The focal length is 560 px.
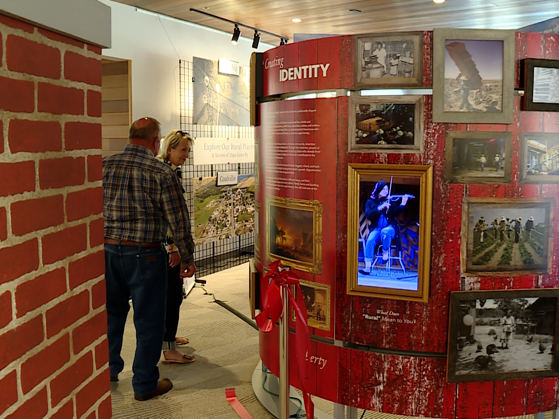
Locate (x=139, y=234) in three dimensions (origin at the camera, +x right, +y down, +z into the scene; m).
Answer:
(-0.83, 0.15, 3.37)

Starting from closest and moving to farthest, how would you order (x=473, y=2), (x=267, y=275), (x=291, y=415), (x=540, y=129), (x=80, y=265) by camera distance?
(x=80, y=265) → (x=267, y=275) → (x=540, y=129) → (x=291, y=415) → (x=473, y=2)

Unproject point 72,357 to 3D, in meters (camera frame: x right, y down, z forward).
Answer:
(-0.48, 0.35, 1.33)

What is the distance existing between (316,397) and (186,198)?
10.8 feet

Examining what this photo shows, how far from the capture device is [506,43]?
7.90ft

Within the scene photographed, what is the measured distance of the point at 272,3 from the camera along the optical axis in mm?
5539

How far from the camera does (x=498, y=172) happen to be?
96.8 inches

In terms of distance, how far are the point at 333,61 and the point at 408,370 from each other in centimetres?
151

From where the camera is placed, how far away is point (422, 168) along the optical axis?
8.12 feet

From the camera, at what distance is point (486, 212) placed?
248 cm

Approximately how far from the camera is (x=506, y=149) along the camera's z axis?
245 centimetres

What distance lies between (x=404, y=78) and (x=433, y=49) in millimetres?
173

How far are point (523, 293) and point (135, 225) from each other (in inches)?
85.7

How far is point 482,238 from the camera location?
8.21 feet

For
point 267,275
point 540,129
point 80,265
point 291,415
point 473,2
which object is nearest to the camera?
point 80,265

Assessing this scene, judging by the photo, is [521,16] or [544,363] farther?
[521,16]

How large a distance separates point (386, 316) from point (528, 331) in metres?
0.67

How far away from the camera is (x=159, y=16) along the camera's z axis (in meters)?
5.97

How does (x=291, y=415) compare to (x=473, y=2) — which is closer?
(x=291, y=415)

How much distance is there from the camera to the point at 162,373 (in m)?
3.93

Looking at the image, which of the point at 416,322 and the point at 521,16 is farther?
the point at 521,16

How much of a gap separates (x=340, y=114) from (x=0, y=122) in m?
1.79

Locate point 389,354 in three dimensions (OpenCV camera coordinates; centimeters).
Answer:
(53, 70, 264)
